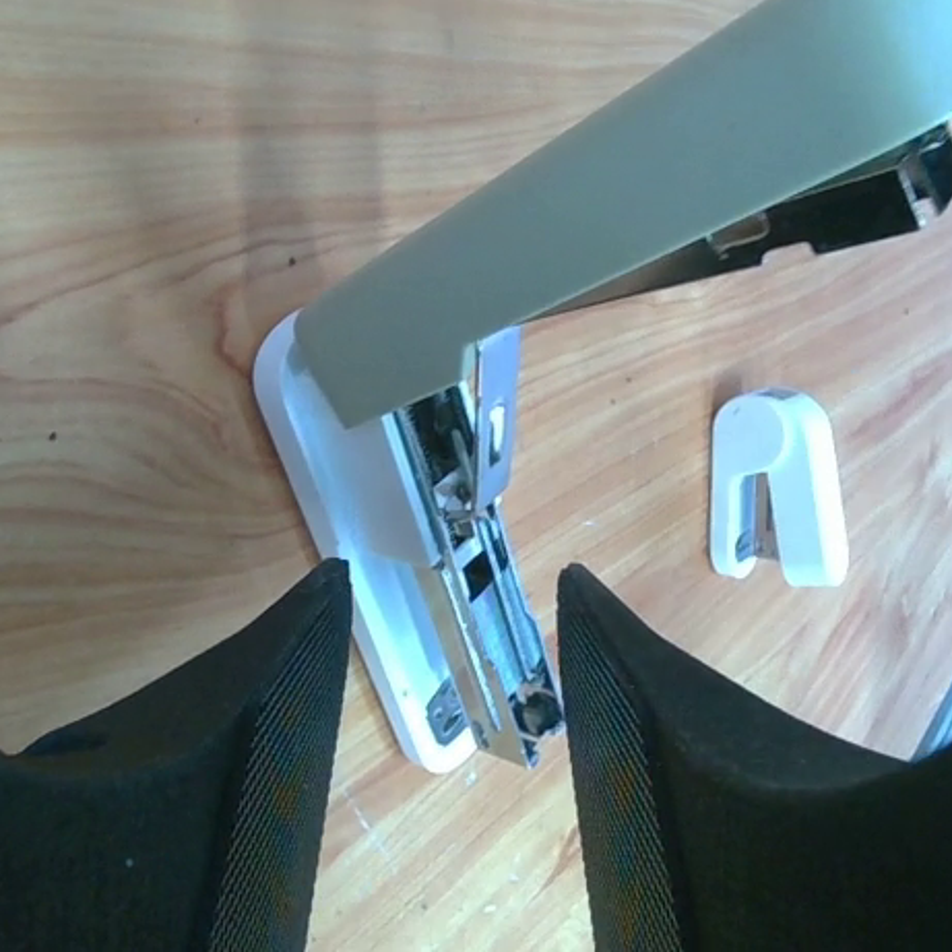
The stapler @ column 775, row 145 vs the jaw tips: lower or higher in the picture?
Higher
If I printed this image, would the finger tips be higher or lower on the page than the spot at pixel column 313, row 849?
Higher
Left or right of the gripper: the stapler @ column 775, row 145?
Right
